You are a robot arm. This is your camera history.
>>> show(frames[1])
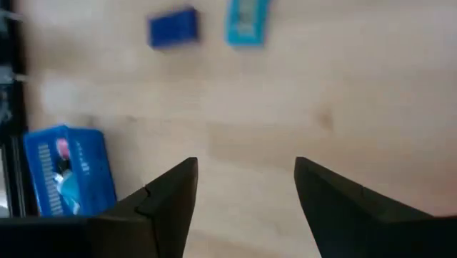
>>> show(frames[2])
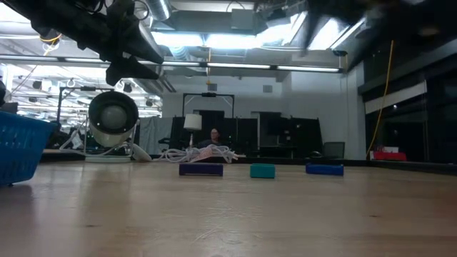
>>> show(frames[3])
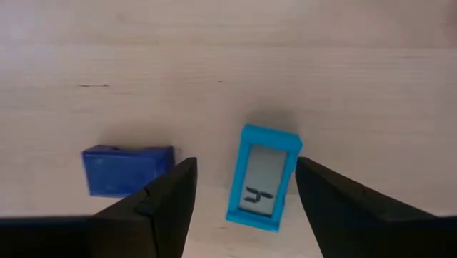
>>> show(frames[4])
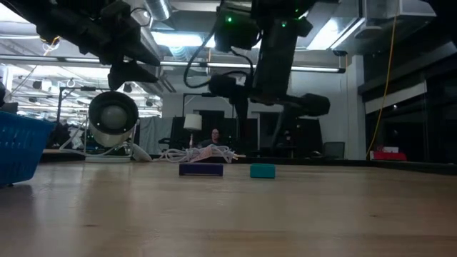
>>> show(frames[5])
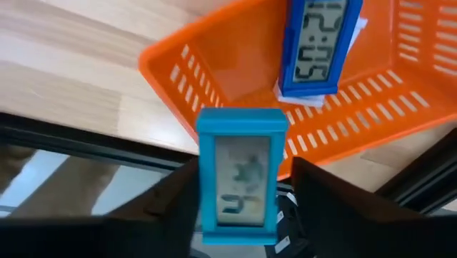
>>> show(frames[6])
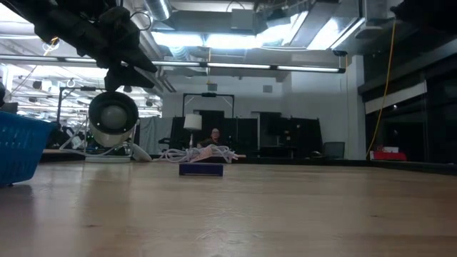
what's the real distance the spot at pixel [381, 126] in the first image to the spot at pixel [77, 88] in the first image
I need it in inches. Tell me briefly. Looks like 16.2 inches.
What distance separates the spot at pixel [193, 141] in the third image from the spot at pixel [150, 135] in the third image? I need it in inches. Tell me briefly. It comes to 1.3 inches.
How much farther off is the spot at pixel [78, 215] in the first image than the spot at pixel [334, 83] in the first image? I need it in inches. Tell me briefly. Looks like 5.5 inches.
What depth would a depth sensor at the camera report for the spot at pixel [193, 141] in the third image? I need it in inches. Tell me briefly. I'd say 6.3 inches.
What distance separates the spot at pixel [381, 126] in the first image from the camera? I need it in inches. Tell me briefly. Somewhere near 7.5 inches.
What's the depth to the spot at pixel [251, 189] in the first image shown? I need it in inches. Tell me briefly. It's roughly 10.0 inches from the lens.
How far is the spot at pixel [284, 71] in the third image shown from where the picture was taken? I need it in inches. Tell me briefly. 5.4 inches or so.
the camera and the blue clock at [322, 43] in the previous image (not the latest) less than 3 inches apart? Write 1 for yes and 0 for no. 0
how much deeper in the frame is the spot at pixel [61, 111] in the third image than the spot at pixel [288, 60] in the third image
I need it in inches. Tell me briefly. Roughly 1.6 inches farther from the camera.
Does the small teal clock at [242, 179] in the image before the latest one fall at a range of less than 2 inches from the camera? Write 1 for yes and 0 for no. 0
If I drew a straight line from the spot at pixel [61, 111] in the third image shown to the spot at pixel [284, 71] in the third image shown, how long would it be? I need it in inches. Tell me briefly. It's about 6.5 inches.
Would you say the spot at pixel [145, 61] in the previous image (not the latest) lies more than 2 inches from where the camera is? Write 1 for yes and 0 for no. 1
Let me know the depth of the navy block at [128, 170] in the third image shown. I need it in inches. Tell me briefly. It's 6.1 inches away.
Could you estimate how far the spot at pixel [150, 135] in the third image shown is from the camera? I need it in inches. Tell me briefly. I'd estimate 6.5 inches.
